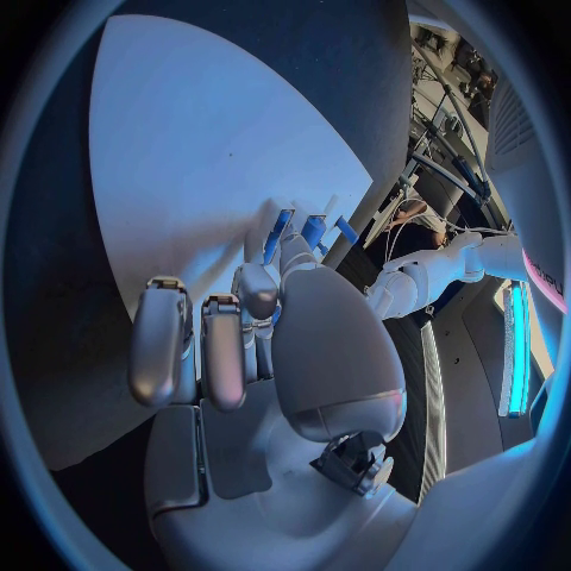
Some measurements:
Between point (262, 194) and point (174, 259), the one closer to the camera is point (174, 259).
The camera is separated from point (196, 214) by 8.2 cm.
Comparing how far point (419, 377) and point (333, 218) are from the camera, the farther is point (419, 377).
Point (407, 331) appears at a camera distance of 203.9 cm.
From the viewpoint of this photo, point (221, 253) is 12.1 cm away.
